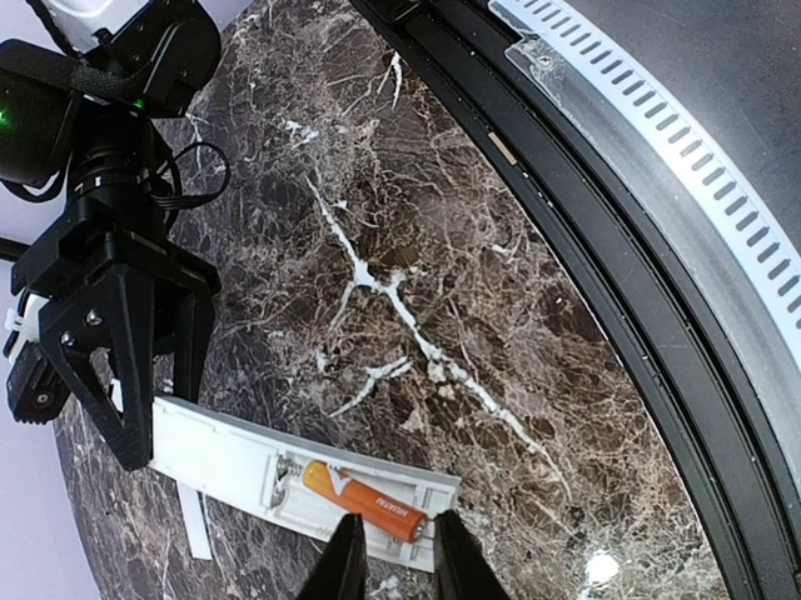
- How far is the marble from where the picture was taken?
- 27.3cm.
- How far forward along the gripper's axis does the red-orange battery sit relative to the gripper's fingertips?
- 1.6cm.
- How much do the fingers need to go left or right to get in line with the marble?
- 0.4cm to the right.
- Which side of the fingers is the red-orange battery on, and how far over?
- 0.2cm to the left.
